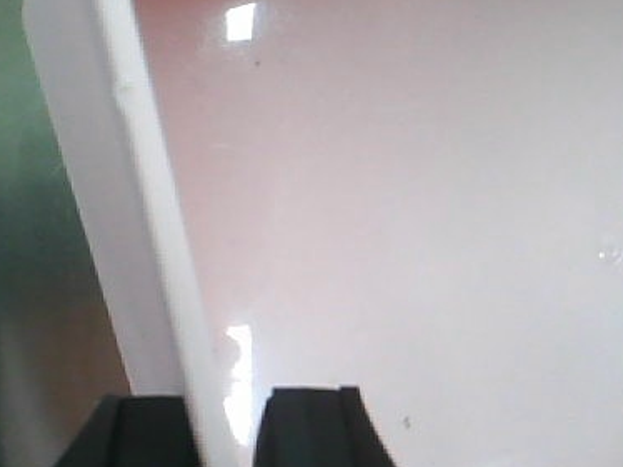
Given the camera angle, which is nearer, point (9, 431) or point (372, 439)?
point (372, 439)

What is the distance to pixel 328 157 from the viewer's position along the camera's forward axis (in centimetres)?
21.3

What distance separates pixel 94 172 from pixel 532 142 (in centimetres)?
14.6

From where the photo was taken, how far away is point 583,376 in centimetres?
25.4

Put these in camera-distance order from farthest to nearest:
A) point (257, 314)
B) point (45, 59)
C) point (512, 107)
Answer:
point (512, 107), point (257, 314), point (45, 59)

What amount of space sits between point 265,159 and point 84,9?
9.8 cm

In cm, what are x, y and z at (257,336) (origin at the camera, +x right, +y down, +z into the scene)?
(-1.3, 2.6, 20.4)

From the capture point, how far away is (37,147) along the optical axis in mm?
316

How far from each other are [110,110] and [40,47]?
5.7 centimetres

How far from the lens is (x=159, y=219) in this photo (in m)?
0.104

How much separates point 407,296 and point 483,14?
0.081m

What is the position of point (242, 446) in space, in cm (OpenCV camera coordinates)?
(-1.6, 4.8, 18.6)

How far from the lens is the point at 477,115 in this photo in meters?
0.234

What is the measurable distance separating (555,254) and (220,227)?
10.4cm

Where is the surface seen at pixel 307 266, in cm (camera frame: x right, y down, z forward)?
(-0.1, 0.8, 21.1)

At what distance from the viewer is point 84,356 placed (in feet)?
0.947

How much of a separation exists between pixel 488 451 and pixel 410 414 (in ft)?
0.094

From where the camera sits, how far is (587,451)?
0.254 meters

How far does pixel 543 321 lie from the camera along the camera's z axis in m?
0.246

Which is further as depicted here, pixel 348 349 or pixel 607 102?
pixel 607 102

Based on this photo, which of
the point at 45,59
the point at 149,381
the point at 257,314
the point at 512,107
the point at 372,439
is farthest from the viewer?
the point at 512,107

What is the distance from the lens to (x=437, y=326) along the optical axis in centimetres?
23.0

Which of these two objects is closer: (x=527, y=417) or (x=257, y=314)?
(x=257, y=314)
